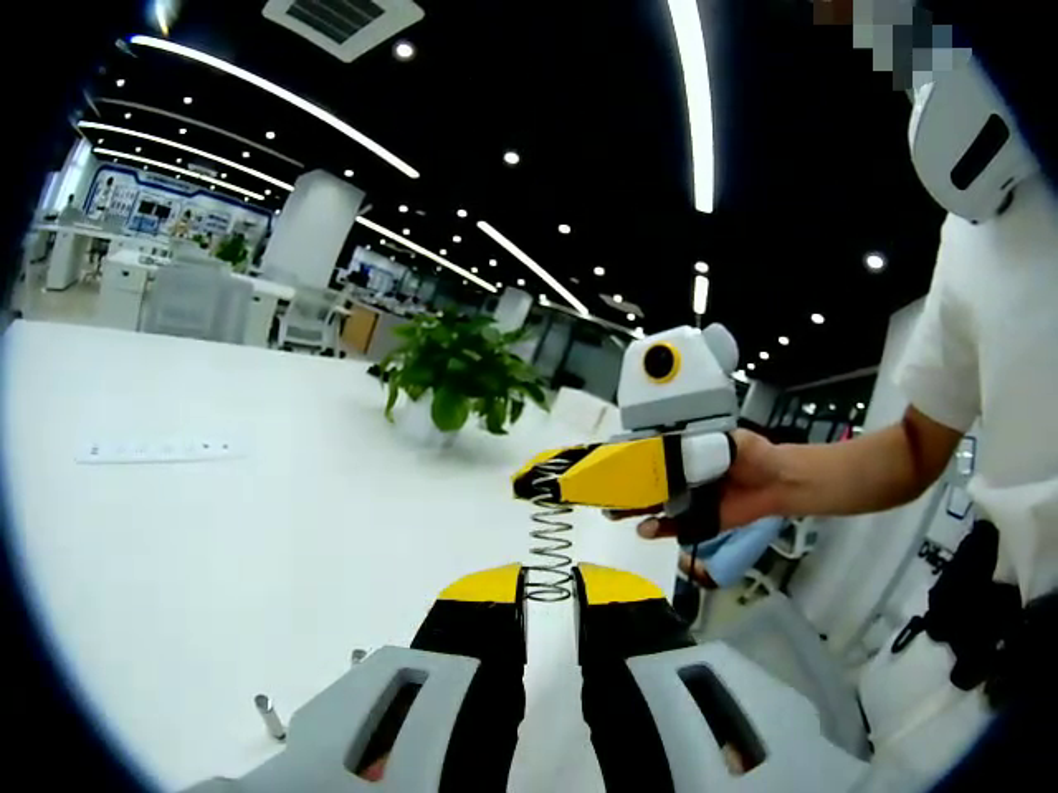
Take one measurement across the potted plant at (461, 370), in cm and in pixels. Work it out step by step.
True span ≈ 22.2 cm
Opposite edges: (456, 314), (466, 420)
Span in pixels = √((466 − 456)² + (420 − 314)²) = 106 px
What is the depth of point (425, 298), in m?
5.738
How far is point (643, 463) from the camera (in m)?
0.128
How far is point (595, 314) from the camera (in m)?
5.701
